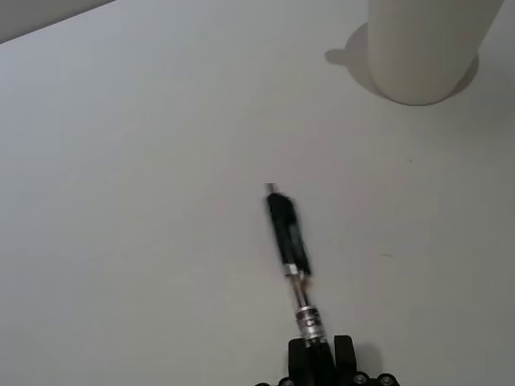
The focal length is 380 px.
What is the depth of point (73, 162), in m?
0.22
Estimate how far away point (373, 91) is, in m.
0.25
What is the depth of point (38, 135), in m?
0.23
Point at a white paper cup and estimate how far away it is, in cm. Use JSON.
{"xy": [423, 42], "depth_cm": 19.3}
